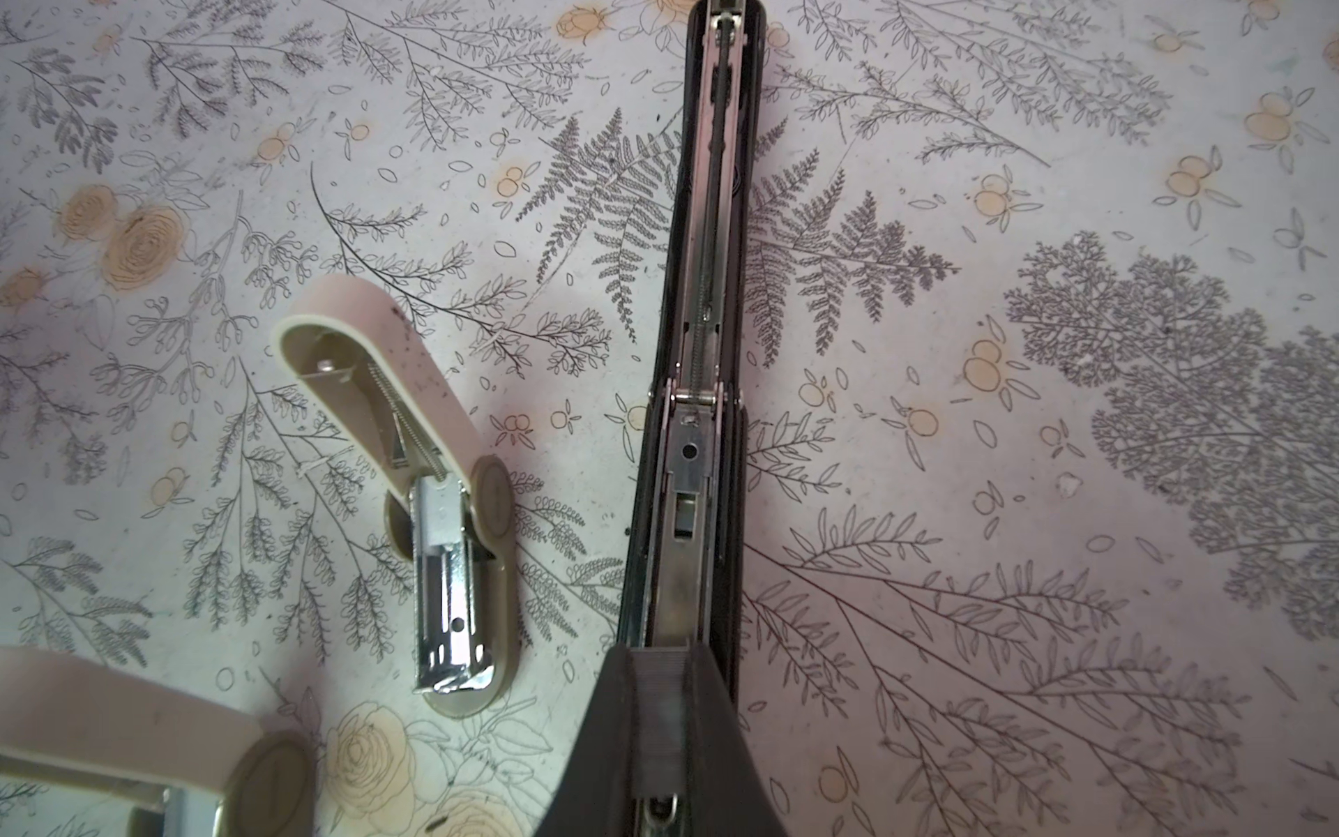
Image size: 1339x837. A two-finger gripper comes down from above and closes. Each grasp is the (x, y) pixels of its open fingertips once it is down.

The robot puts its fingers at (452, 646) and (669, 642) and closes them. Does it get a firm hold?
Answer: No

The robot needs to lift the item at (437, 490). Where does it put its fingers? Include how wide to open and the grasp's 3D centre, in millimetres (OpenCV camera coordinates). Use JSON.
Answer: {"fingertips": [[350, 550], [557, 538]], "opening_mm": 63, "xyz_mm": [-61, 38, 137]}

